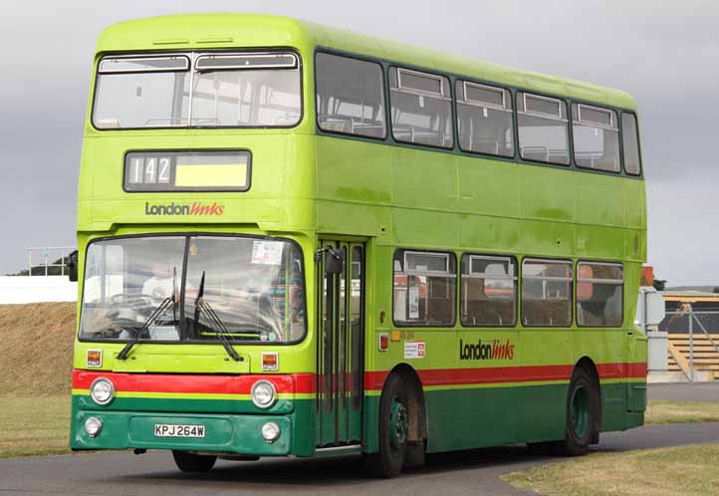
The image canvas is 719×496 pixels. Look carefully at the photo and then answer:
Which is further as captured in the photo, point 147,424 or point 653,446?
point 653,446

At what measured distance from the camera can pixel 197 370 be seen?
1833 cm

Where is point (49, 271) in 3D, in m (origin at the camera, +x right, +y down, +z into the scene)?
(-10.67, 0.81, 62.19)

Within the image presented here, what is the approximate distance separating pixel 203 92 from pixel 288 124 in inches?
38.3

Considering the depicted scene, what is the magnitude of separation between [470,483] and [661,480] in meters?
2.05

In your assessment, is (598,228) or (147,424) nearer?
(147,424)

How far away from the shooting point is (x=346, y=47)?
63.9 ft

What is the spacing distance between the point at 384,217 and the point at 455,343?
2239 millimetres

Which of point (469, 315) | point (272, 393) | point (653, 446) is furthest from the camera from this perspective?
point (653, 446)

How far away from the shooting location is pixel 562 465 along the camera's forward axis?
21.4 meters

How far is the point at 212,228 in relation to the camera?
731 inches

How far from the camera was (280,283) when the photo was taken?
1841cm

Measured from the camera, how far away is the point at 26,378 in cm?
5412

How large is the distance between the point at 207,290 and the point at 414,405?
347 centimetres

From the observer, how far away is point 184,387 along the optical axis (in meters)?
18.4

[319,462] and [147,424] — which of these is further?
[319,462]

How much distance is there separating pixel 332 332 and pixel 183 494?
2.52 metres

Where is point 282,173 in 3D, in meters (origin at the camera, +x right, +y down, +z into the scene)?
(-0.79, -0.76, 18.44)

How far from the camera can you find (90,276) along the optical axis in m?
19.0

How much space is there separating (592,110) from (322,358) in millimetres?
7985

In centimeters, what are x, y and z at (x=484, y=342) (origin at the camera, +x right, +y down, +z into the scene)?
(153, 116, 2219)

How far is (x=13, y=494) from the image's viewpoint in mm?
17594

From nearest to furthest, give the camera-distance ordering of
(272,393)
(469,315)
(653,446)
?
(272,393) → (469,315) → (653,446)
